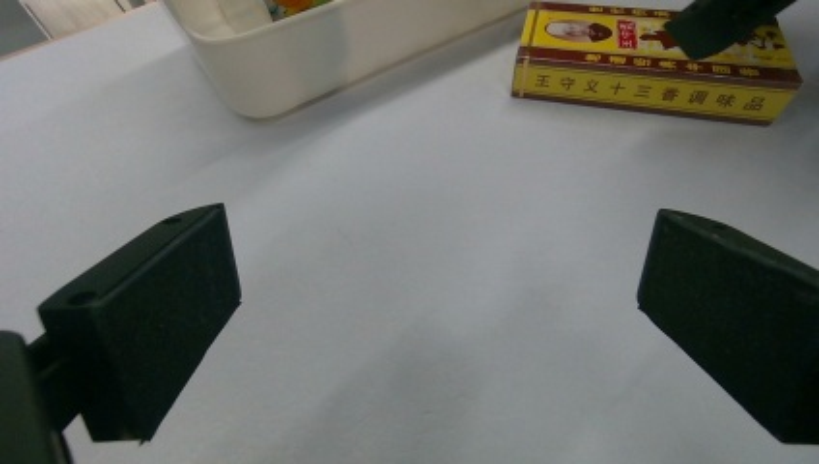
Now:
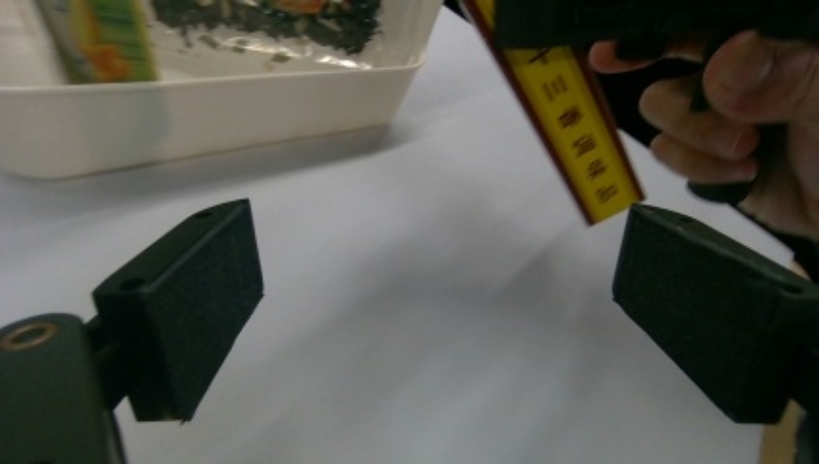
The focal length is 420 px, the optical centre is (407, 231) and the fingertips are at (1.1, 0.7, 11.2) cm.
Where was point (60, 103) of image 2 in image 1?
[270, 40]
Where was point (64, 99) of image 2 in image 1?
[272, 36]
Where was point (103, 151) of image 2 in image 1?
[304, 83]
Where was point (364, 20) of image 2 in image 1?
out of view
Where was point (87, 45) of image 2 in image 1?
out of view
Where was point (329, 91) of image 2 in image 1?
out of view
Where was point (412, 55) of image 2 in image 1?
out of view
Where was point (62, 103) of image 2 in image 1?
[272, 40]
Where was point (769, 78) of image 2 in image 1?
out of view
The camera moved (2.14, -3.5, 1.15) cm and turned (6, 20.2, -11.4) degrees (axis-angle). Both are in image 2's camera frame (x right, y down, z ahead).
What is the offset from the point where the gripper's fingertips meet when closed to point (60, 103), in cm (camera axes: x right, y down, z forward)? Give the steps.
In image 1: (270, 40)
Lens distortion: small
Corrected for the turn = (270, 40) rotated by (-6, -20.2, 11.4) degrees = (136, 20)
Disparity in y = 20 - 103 = -83 px
Pixels from centre = 20 - 231 = -211 px
Depth = (focal length × move down - pixels from centre × move ahead) / disparity = (420 × (-3.5) - (-211) × 1.15) / (-83) = (-1470 - (-242.65)) / (-83) = -1227.35 / (-83) = 14.8 cm
Right of the camera ≈ -12.4 cm
Down from the camera ≈ -4.6 cm
From the fingertips = (right, down, depth) - fingertips = (-12.4, -4.6, 14.8) - (1.1, 0.7, 11.2) = (-13.5, -5.3, 3.6) cm
If I closed now, would that point be between the fingertips? no
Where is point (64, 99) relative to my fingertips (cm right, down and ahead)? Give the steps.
In image 1: (272, 36)
Lens distortion: small
Corrected for the turn = (272, 36) rotated by (-6, -20.2, 11.4) degrees = (139, 17)
Disparity in y = 17 - 99 = -82 px
Pixels from centre = 17 - 231 = -214 px
Depth = (focal length × move down - pixels from centre × move ahead) / disparity = (420 × (-3.5) - (-214) × 1.15) / (-82) = (-1470 - (-246.1)) / (-82) = -1223.9 / (-82) = 14.9 cm
Right of the camera = (x - centre x) × depth / focal length = (64 - 407) × 14.9 / 420 = -12.2 cm
Down from the camera = (y - centre y) × depth / focal length = (99 - 231) × 14.9 / 420 = -4.7 cm
From the fingertips = (right, down, depth) - fingertips = (-12.2, -4.7, 14.9) - (1.1, 0.7, 11.2) = (-13.3, -5.4, 3.7) cm
If I closed now, would that point be between the fingertips? no
